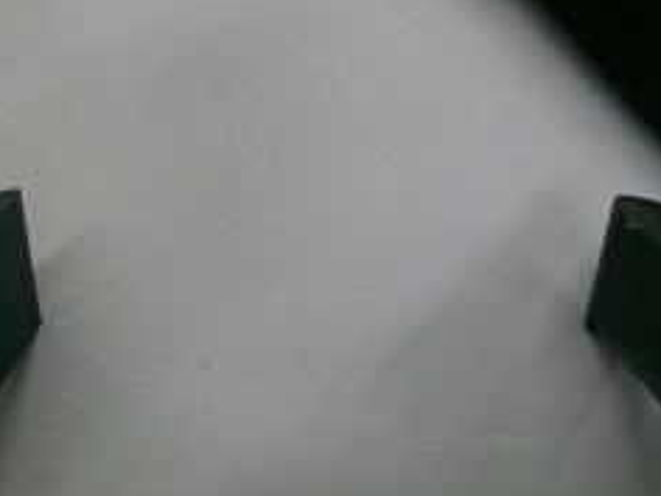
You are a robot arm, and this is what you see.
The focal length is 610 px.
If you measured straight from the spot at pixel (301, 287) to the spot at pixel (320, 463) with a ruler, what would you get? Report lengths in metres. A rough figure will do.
Around 0.03 metres
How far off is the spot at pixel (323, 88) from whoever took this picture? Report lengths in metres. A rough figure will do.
Around 0.12 metres
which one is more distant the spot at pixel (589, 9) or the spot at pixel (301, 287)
The spot at pixel (589, 9)
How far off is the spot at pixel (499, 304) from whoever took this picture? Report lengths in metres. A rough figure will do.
Around 0.10 metres
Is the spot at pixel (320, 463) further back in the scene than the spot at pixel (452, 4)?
No
